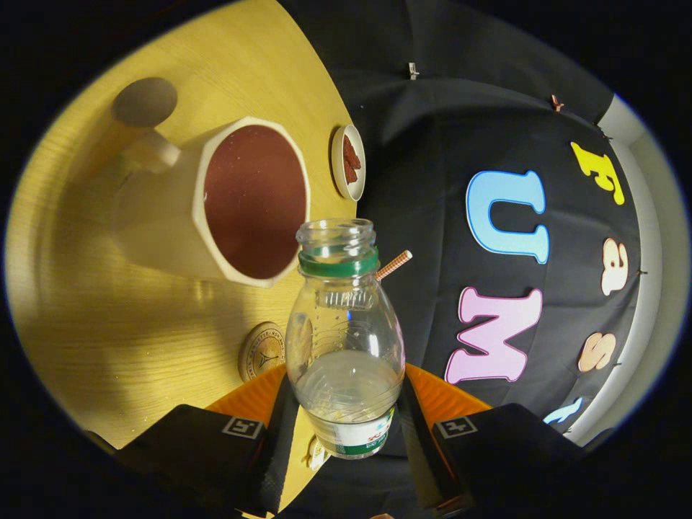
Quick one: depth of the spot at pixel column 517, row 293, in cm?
56.6
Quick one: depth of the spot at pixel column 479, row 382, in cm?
56.7
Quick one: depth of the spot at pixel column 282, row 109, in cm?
27.7
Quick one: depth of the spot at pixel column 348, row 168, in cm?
52.4
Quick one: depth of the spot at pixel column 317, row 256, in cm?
8.2
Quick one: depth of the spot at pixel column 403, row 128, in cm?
70.4
